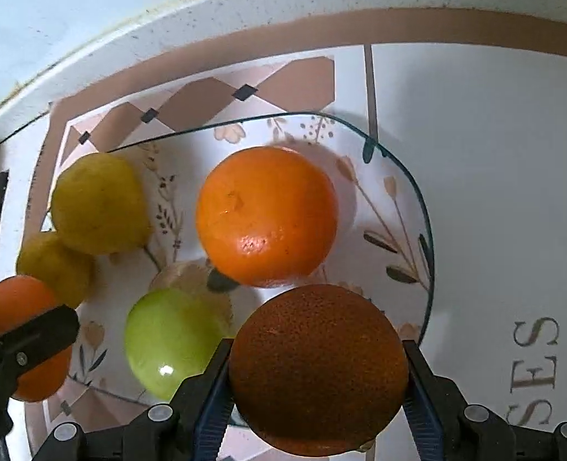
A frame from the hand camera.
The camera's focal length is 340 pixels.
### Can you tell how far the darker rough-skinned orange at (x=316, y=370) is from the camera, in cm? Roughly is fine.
about 8cm

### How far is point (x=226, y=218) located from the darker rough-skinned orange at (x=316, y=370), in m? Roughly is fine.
about 0.08m

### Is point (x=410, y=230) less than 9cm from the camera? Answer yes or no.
no

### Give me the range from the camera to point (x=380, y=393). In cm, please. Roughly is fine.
about 8cm

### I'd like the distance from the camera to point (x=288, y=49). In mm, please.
about 218mm

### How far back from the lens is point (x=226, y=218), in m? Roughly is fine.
about 0.14m

